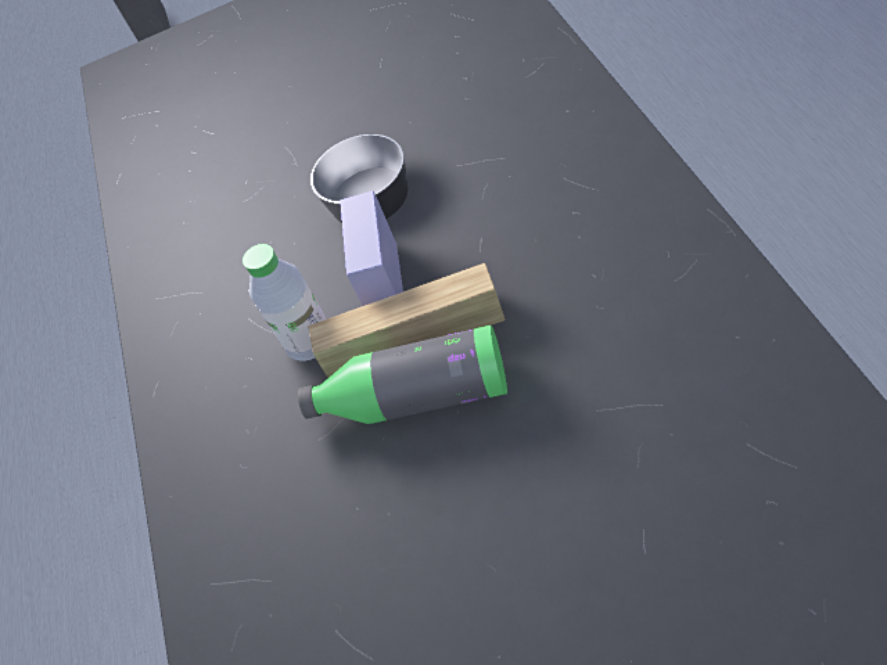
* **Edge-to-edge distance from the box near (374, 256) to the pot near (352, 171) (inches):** 1.3 inches
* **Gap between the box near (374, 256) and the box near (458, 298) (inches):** 0.4 inches
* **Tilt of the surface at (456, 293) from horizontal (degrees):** 1 degree
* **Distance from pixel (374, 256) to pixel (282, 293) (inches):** 3.7 inches
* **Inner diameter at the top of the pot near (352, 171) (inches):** 4.1 inches
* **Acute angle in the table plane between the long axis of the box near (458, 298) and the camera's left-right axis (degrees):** 14 degrees
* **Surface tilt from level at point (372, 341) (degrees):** 89 degrees
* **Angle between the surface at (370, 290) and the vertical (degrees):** 0 degrees
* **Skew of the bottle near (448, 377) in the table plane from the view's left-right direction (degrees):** 5 degrees
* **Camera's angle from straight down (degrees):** 40 degrees
